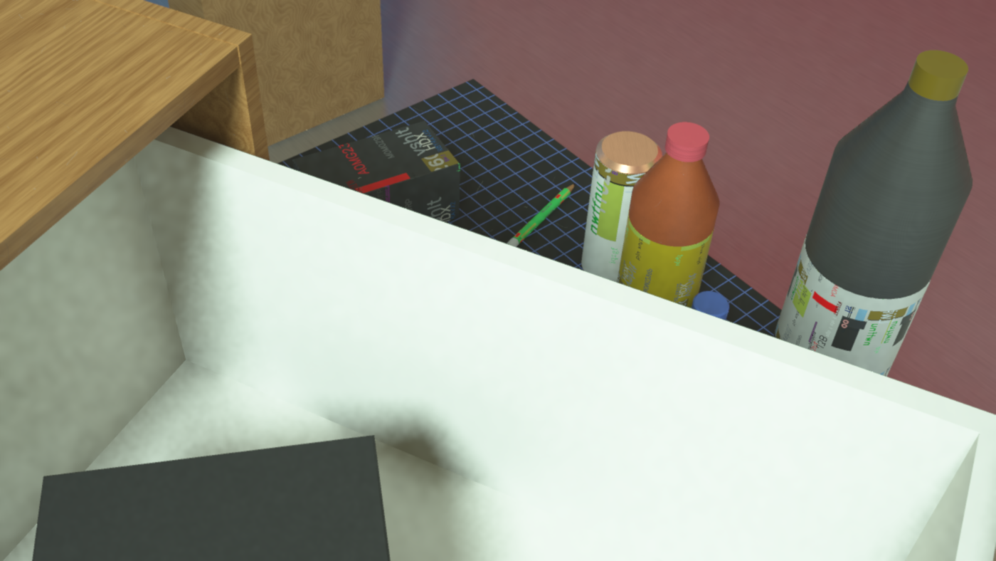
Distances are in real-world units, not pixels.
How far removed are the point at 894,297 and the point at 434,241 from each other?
48.6 cm

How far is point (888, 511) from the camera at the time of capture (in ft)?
1.030

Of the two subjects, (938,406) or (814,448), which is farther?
(814,448)

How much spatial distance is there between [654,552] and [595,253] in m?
0.548

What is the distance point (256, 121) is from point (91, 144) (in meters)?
0.069

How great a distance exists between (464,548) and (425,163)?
60.1cm

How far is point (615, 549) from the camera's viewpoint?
38.3 cm

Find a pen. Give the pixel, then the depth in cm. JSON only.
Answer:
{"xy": [541, 216], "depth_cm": 98.8}

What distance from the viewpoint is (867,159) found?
672 mm

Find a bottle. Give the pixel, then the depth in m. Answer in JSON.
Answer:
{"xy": [882, 222], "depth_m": 0.677}

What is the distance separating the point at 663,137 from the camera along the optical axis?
2.528 meters

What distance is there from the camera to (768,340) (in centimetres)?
30.0

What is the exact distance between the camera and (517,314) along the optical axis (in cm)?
33.0

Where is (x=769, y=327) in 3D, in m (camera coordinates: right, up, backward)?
(0.230, -0.039, -0.910)

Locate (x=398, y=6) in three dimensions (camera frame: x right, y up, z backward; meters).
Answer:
(-0.269, 0.737, -2.894)

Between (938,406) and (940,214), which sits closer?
(938,406)

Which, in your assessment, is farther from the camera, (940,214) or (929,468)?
(940,214)

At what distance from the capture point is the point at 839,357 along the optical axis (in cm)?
76.5

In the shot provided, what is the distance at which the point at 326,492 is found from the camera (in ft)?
1.015
